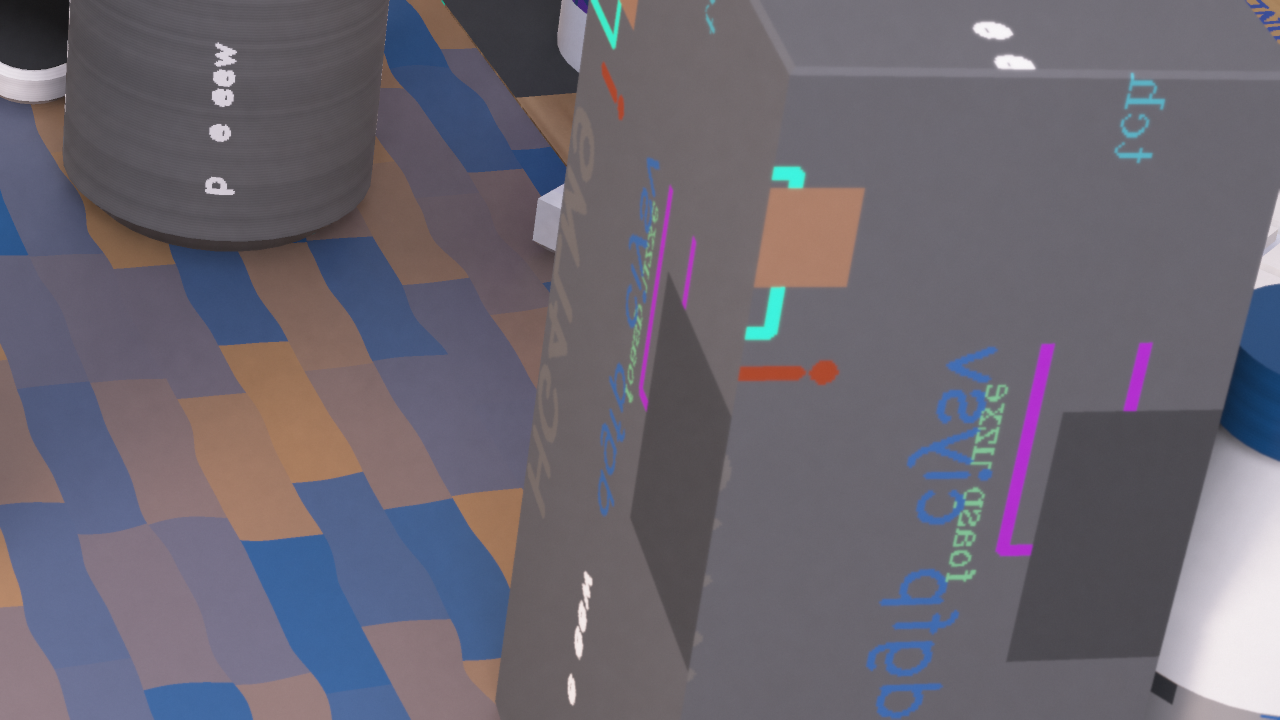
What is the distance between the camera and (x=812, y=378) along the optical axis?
45.3cm

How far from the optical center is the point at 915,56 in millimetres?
434

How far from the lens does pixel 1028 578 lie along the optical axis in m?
0.480

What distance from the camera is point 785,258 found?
0.442m

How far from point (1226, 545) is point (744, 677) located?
7.2cm

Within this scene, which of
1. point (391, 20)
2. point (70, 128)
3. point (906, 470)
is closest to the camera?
point (906, 470)

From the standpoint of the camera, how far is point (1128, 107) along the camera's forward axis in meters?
0.441

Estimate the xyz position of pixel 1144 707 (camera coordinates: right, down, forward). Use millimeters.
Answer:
(72, 49, 498)

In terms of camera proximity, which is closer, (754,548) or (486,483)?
(754,548)

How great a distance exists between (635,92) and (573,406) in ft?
0.198

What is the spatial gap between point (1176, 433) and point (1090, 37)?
59mm

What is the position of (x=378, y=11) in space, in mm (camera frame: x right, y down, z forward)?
(-52, -70, 700)

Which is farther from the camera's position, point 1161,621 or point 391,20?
point 391,20

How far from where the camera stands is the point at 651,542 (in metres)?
0.494

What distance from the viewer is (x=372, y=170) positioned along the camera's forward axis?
0.748 metres

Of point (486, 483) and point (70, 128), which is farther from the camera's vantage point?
point (70, 128)

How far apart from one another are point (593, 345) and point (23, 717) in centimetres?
12.4

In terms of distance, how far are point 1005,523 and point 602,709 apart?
0.261 feet

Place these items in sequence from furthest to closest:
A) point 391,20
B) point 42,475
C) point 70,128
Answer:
point 391,20 → point 70,128 → point 42,475

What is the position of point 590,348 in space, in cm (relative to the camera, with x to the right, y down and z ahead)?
(-0.7, -0.2, 52.7)

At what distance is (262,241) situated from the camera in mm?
707

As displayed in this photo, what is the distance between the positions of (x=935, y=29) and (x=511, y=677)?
0.591 ft

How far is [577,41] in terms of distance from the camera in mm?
795
